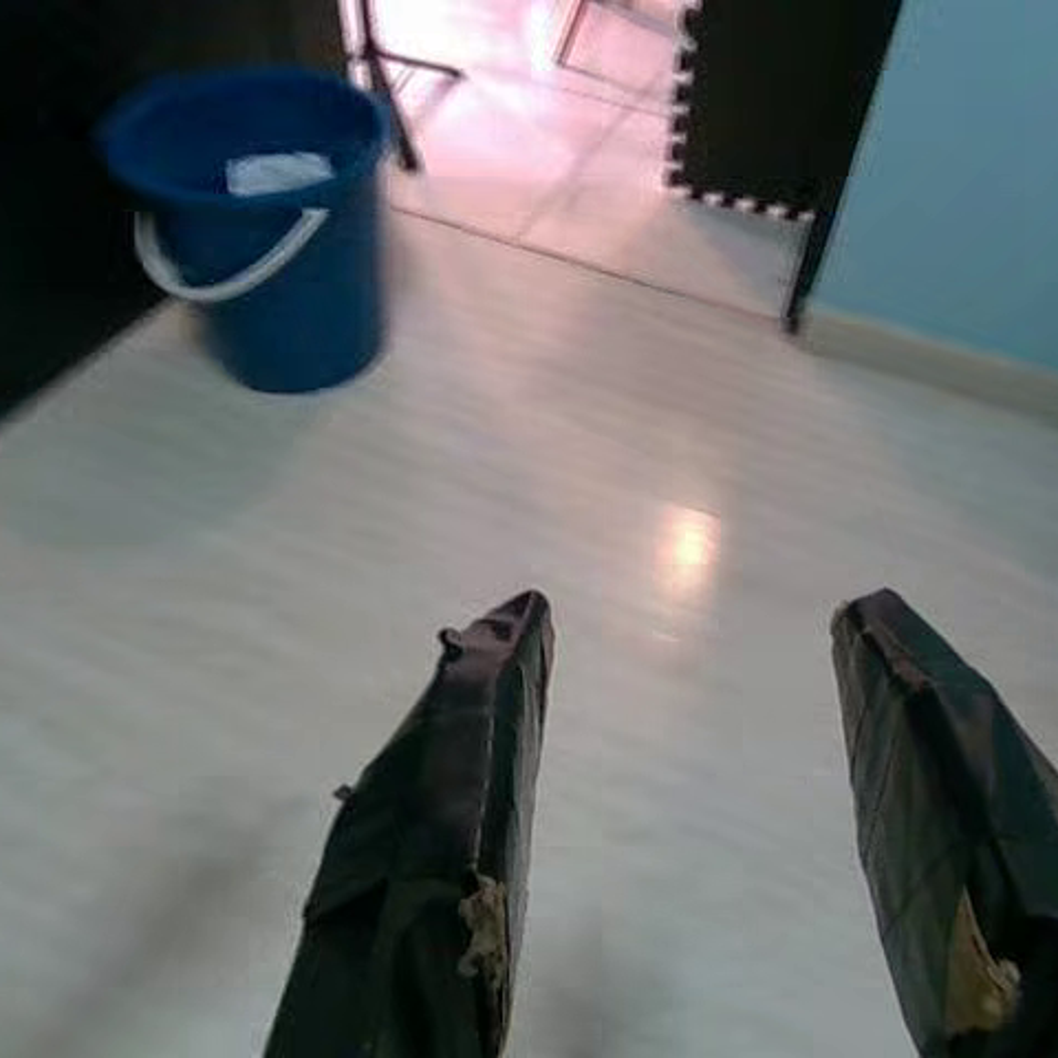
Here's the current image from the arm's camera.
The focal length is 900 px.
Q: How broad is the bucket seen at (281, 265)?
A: around 0.245m
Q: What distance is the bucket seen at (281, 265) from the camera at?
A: around 0.922m
